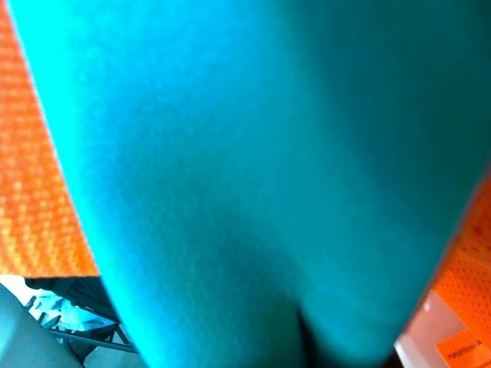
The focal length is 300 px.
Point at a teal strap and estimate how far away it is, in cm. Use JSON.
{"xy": [246, 168], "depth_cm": 5.5}
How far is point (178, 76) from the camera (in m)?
0.054
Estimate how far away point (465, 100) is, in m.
0.060
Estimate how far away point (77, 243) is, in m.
0.079
